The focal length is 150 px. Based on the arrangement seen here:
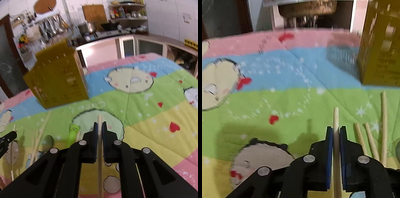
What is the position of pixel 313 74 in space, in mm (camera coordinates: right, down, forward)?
(22, -41, 245)

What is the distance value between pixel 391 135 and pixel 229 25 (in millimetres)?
1627

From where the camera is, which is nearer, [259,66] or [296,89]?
[296,89]

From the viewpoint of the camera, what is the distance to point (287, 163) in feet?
0.53

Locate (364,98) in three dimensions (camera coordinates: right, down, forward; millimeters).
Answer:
(95, -1, 206)

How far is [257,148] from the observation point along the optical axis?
0.18 m

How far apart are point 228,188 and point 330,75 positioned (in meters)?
0.23

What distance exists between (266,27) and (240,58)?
126.4 centimetres

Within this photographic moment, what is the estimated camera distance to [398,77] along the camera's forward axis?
19.8 cm

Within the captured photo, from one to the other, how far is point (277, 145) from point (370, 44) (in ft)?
0.60

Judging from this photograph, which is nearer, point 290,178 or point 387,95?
point 290,178

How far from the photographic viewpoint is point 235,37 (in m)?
0.39

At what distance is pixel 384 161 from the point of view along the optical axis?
14.0 centimetres

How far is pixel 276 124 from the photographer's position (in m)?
0.20

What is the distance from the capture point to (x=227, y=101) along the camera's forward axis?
230 mm

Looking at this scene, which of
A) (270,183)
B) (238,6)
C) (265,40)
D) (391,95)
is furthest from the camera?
(238,6)

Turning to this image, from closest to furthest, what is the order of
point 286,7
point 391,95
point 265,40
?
point 391,95 < point 265,40 < point 286,7

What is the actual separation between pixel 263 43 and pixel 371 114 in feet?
0.95

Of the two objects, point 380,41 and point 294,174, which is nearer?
point 294,174

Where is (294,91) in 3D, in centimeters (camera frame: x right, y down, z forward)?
(-1.1, -1.2, 22.7)

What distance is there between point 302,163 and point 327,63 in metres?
0.22

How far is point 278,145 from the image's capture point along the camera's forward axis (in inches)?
6.98

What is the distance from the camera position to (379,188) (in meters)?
0.05
